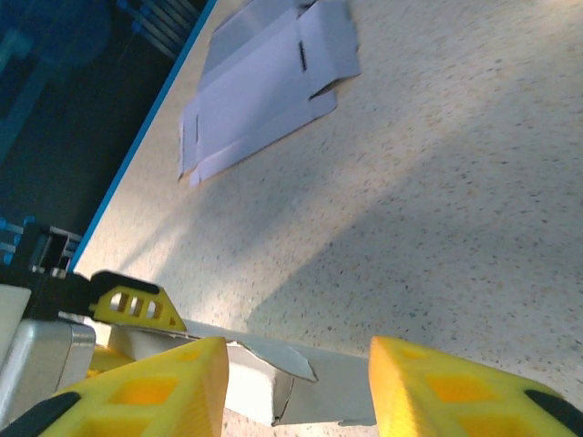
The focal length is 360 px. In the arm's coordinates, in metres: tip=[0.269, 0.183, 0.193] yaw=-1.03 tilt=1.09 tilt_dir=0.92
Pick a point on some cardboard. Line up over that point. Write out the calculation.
Cardboard: at (278, 56)
Spot straight below the gripper: (468, 390)
Gap right in the picture ≈ -0.132 m
Gap up in the picture ≈ 0.393 m
Picture right, in the arm's axes = (cos(yaw), sin(yaw)) = (cos(-1.03), sin(-1.03)) = (0.515, -0.857)
Picture up, in the arm's axes = (-sin(yaw), cos(yaw)) = (0.857, 0.515)
Move = gap right × picture right + gap up × picture up = -0.132 × (0.515, -0.857) + 0.393 × (0.857, 0.515) = (0.269, 0.316) m
New position = tip + move = (0.269, 0.183) + (0.269, 0.316) = (0.538, 0.499) m
Length of the move = √(0.269² + 0.316²) = 0.415 m
Lined up to begin with (within 0.02 m)? 0.415 ≥ 0.02, so no
